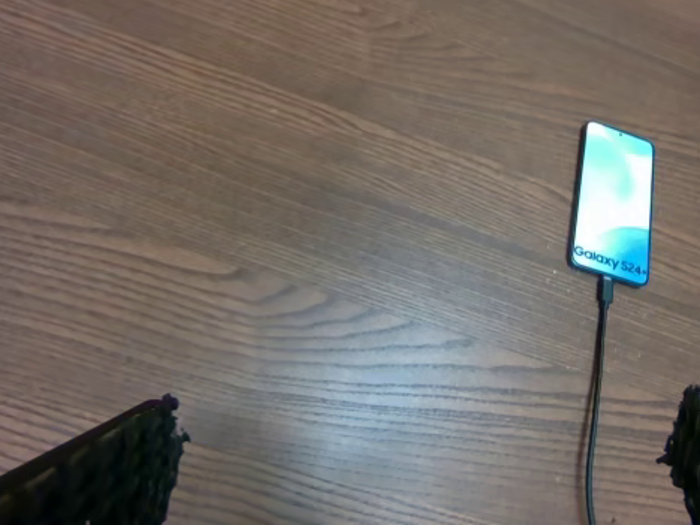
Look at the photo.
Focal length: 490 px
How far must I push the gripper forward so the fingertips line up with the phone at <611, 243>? 32.1 cm
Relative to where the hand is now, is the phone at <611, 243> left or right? Right
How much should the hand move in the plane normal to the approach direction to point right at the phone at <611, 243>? Right 17.7 cm; down 10.6 cm
